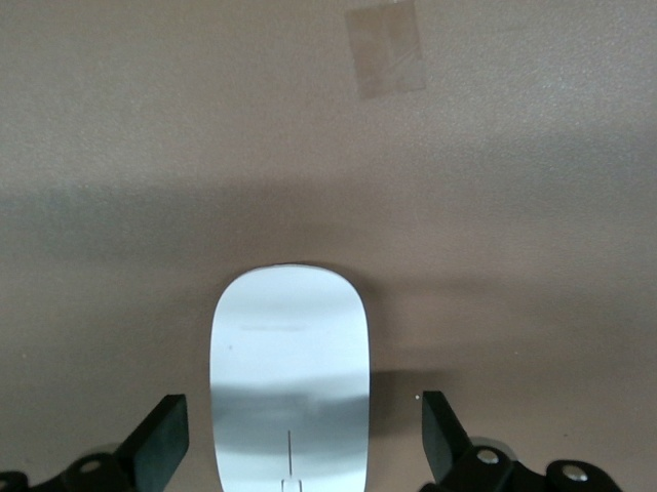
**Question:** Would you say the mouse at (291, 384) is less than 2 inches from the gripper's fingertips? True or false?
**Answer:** True

